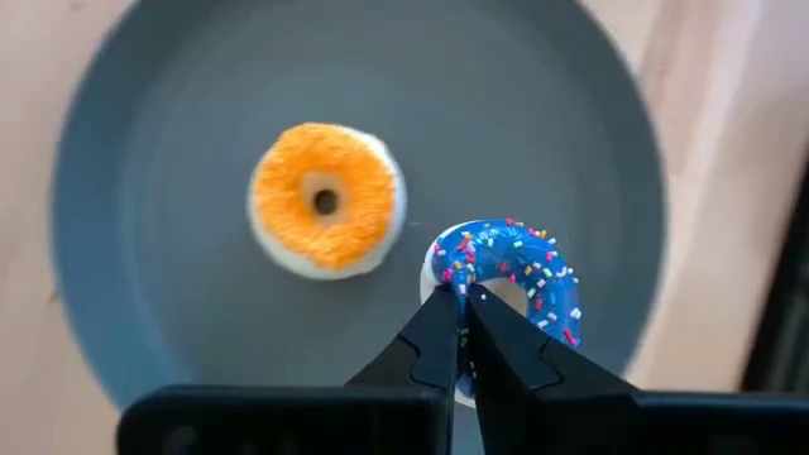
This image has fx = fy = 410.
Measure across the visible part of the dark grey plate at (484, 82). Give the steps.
Actual size ≈ 21.3 cm
Edges: (55, 208), (657, 167)
Apparent size = √((657 − 55)² + (208 − 167)²) = 603 px
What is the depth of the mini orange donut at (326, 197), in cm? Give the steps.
Actual size ≈ 4.9 cm
Edges: (308, 275), (345, 127)
Apparent size = √((345 − 308)² + (275 − 127)²) = 153 px
Depth = focal length × actual size ÷ apparent size = 410 × 4.9 ÷ 153 = 13.1 cm
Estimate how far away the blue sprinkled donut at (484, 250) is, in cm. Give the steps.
Actual size ≈ 4.4 cm
Edges: (426, 255), (576, 291)
Apparent size = √((576 − 426)² + (291 − 255)²) = 154 px
Depth = focal length × actual size ÷ apparent size = 410 × 4.4 ÷ 154 = 11.7 cm
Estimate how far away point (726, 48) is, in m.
0.206
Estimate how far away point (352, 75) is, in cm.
15.8
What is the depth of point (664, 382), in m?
0.191
